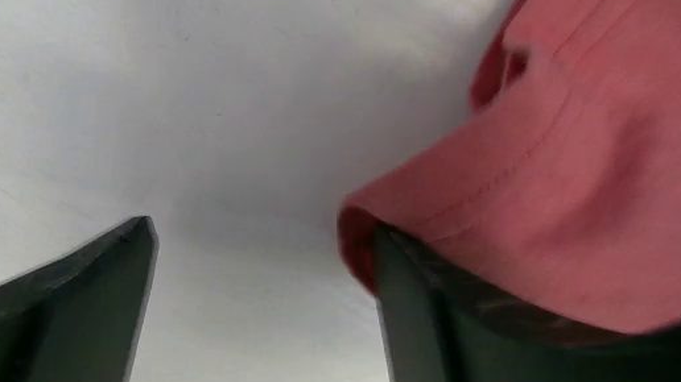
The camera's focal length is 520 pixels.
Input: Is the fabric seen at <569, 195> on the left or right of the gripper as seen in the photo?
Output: I'm going with right.
